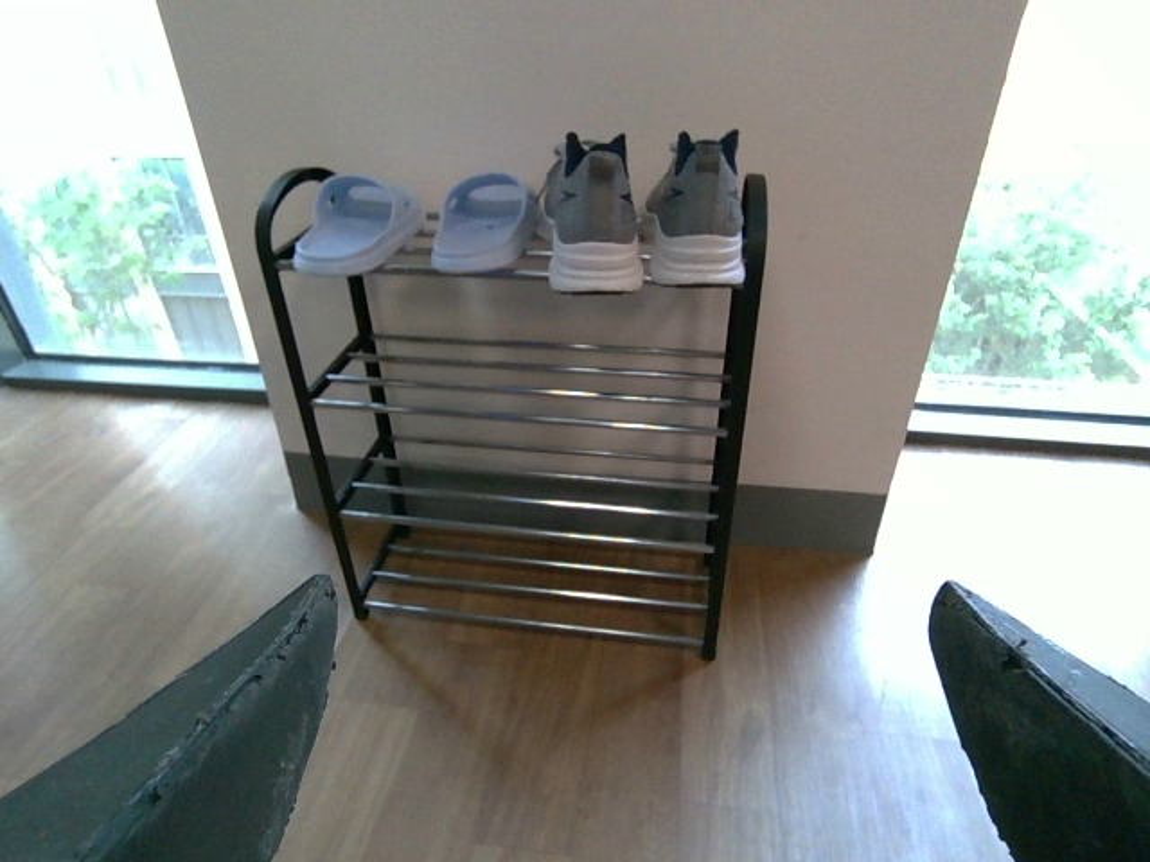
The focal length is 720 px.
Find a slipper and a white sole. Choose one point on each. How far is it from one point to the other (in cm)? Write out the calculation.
Slipper: pixel (369, 216), depth ≈ 74.2 cm
White sole: pixel (584, 268), depth ≈ 62.4 cm
Offset across the image ≈ 23.8 cm
Depth offset = 74.2 - 62.4 = 11.8 cm
Distance = √(offset across the image² + depth offset²) = √(23.8² + 11.8²) = 26.6 cm
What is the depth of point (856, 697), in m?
0.86
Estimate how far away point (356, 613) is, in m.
0.97
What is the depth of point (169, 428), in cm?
140.2
